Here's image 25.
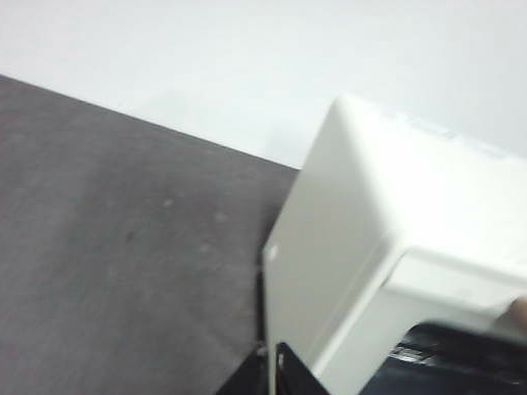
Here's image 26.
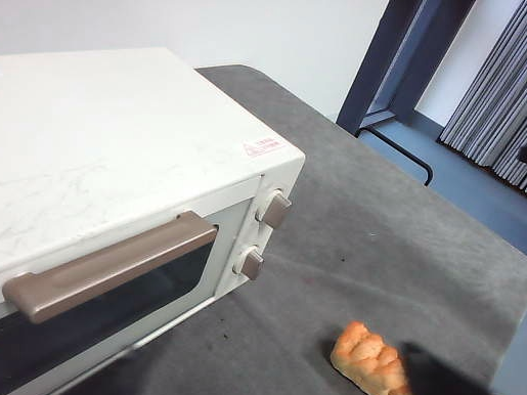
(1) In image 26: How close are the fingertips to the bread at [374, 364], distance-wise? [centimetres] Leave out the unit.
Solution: 40.4
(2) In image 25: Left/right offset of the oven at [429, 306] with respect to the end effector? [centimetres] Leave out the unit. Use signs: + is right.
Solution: 8.5
